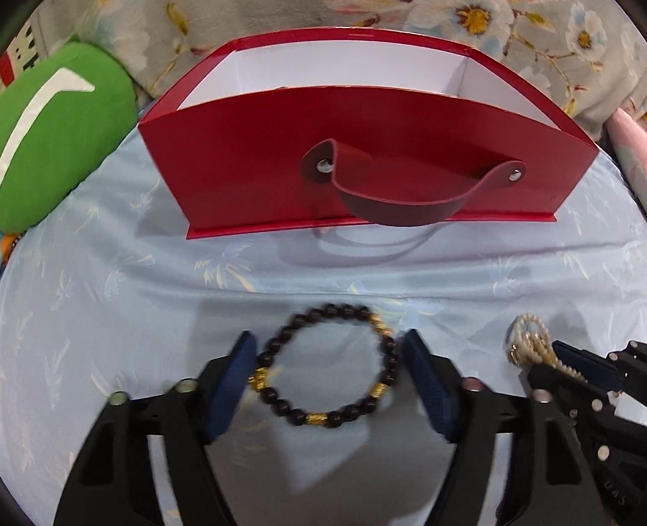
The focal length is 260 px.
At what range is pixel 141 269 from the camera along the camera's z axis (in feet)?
0.485

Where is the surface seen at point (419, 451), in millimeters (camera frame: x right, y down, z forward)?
(42, 84, 88)

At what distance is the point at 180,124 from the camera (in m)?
0.097

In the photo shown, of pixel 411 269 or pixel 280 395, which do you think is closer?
pixel 280 395

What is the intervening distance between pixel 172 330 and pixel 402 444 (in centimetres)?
13.1

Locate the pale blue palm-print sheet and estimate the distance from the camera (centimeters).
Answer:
[117, 295], 13.6 centimeters

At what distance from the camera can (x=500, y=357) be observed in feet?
0.361

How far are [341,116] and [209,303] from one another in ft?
0.386

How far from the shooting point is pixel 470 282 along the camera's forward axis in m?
0.137

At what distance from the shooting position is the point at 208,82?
0.177m

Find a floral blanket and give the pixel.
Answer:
(538, 33)

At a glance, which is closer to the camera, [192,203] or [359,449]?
[359,449]

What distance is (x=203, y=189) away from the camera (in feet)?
0.444

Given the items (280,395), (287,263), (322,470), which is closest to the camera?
(322,470)

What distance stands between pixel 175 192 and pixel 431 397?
0.544 ft

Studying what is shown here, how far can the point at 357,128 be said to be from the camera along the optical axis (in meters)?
0.111

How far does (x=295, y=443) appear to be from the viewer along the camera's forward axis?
94mm

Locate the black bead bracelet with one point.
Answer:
(328, 368)

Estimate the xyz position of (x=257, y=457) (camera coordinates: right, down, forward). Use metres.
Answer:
(-0.030, 0.086, 0.089)

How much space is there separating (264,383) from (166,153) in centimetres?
12.5
